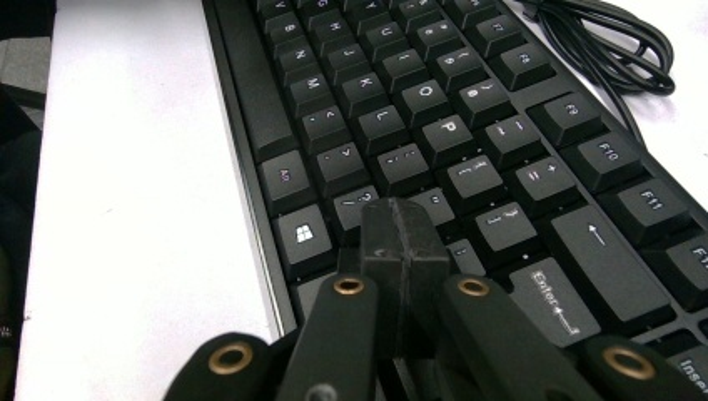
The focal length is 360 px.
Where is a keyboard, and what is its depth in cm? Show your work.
Location: (434, 126)
Opposite edges: (249, 187), (680, 187)
Size in pixels = 680 - 249 = 431 px
Real size ~ 13.8 cm
Depth = focal length * real size / size in pixels = 360 * 13.8 / 431 = 11.5 cm
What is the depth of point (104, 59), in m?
0.20
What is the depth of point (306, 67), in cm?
15.1
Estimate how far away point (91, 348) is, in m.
0.12
